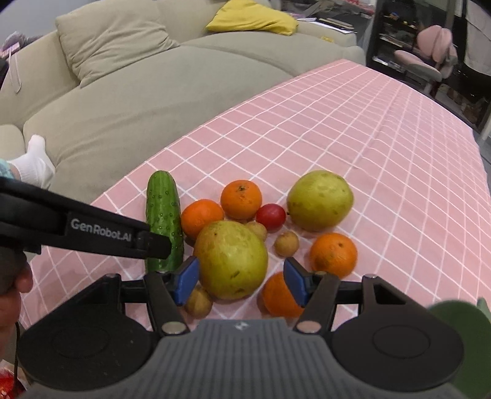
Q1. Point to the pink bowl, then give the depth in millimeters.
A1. not in this picture

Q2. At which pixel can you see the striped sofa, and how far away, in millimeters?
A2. not found

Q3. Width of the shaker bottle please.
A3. not in view

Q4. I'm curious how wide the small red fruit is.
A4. around 29 mm

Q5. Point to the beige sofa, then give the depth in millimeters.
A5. (129, 92), 460 mm

